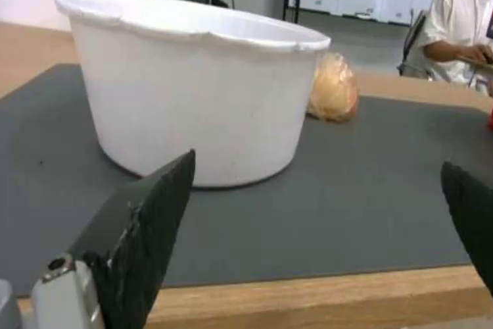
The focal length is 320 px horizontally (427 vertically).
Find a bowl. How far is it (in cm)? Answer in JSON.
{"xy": [194, 91], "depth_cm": 24.0}
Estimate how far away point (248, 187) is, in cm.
30.1
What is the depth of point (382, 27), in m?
3.23
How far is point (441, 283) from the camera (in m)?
0.25
